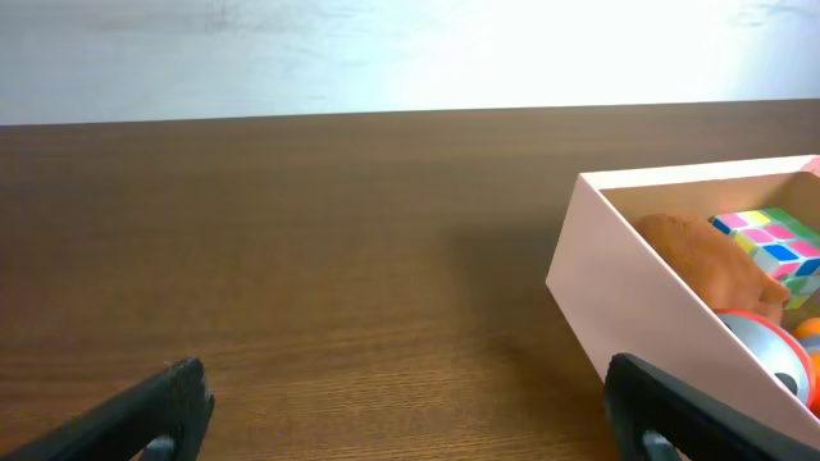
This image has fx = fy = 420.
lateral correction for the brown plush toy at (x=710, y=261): right
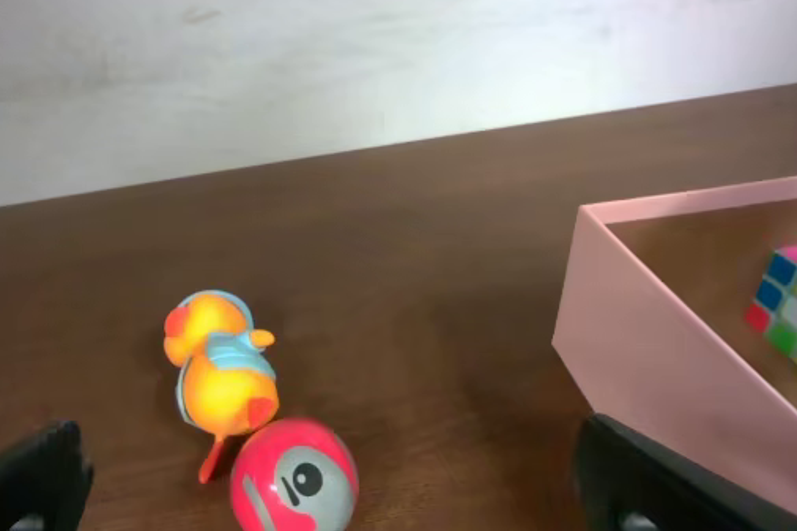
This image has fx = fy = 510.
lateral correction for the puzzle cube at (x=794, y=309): right
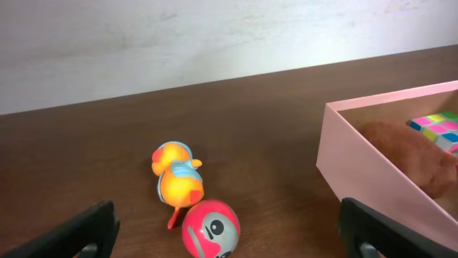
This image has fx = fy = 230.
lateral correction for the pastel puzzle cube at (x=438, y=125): right
